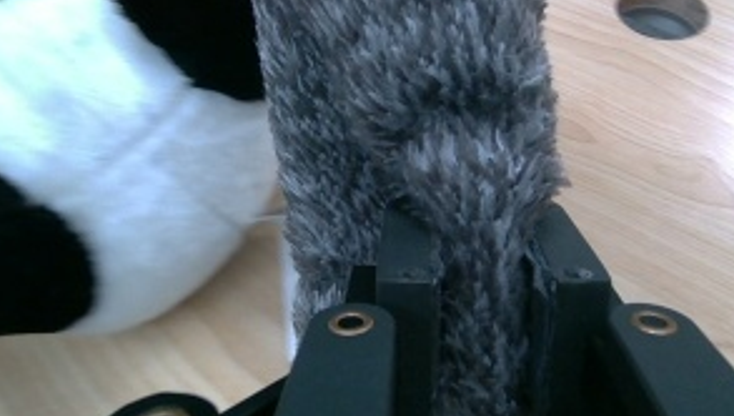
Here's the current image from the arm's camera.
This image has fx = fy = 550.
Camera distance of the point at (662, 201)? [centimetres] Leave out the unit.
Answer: 22.0
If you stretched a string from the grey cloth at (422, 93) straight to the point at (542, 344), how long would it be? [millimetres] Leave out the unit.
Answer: 42
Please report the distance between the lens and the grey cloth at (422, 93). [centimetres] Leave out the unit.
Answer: 8.4
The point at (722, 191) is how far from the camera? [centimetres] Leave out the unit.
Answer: 21.8
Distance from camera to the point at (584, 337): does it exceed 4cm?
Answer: Yep.
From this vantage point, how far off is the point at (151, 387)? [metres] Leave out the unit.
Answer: 0.211
